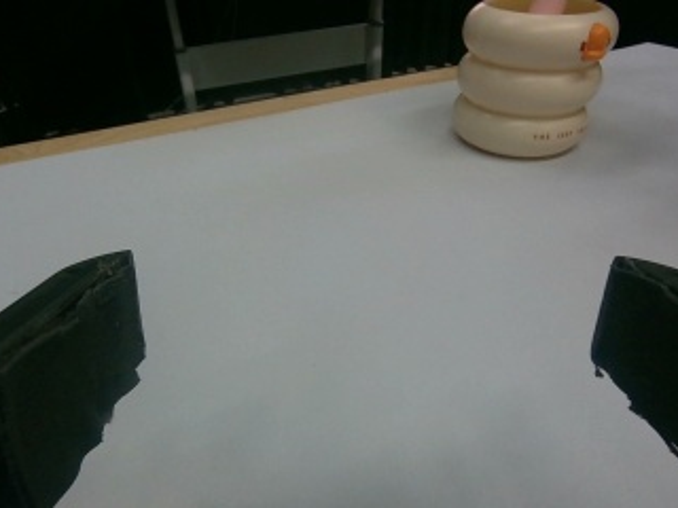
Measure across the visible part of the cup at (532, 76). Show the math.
Real size ≈ 9.9 cm
Edge pixels: (458, 69), (601, 84)
Size in the image = √((601 - 458)² + (84 - 69)²) = 144 px
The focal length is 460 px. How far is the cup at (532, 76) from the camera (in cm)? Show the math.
Depth = focal length × real size / size in the image = 460 × 9.9 / 144 = 31.6 cm
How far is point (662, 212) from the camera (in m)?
0.288
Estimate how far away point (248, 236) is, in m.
0.280
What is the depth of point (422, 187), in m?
0.320
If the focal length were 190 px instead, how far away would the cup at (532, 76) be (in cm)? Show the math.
Depth = focal length × real size / size in the image = 190 × 9.9 / 144 = 13.1 cm
